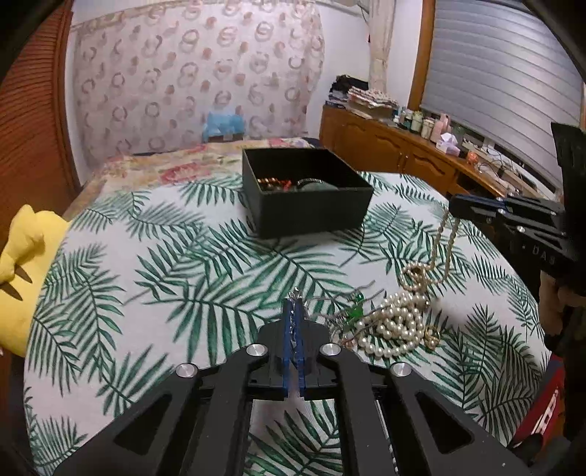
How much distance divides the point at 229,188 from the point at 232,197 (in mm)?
27

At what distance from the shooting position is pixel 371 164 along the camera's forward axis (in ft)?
5.240

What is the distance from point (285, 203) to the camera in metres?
0.209

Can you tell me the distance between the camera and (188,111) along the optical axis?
5.033ft

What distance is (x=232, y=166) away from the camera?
1053 mm

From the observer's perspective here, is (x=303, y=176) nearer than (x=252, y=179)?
No

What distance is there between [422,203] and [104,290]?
1.570 ft

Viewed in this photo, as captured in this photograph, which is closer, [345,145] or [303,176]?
[303,176]

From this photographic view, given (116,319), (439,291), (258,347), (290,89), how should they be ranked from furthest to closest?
(290,89) → (439,291) → (116,319) → (258,347)

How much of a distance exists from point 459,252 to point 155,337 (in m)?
0.377

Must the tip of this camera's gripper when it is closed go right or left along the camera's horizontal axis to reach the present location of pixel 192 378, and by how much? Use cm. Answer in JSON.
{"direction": "left", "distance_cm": 3.3}

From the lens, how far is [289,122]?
6.343 ft

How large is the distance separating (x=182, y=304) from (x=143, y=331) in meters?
0.043

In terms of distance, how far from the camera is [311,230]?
0.248 metres

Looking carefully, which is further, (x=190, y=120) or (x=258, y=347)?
(x=190, y=120)

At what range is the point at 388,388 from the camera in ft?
0.205

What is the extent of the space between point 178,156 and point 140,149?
2.916 ft

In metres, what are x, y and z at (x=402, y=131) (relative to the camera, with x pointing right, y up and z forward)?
(0.782, 0.839, 1.316)

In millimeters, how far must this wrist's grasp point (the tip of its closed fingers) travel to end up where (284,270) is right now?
81

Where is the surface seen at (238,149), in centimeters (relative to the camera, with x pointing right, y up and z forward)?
(-31.9, 58.5, 121.0)

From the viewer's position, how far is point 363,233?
264 mm

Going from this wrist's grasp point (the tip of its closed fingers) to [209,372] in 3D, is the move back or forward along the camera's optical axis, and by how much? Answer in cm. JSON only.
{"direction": "back", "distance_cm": 6.0}

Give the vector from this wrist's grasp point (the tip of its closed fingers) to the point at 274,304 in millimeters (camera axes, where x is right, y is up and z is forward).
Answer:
(-15, -10, 51)

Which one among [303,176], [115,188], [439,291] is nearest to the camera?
[439,291]

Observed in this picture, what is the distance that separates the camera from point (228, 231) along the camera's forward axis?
23.9cm

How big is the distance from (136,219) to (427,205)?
46.5 cm

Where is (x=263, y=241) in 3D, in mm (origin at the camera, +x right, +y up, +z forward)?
(-30, 8, 235)
